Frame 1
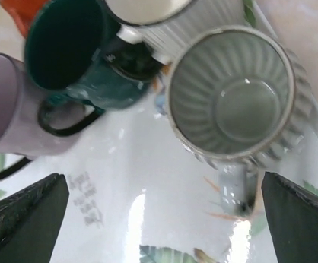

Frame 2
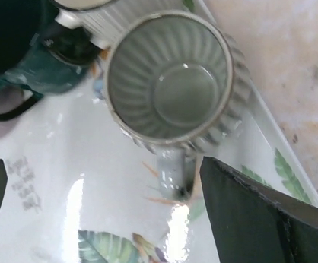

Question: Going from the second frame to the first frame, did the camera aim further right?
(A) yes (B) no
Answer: (B)

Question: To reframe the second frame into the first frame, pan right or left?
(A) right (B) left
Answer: (B)

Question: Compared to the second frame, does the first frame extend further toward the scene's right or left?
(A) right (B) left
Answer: (B)

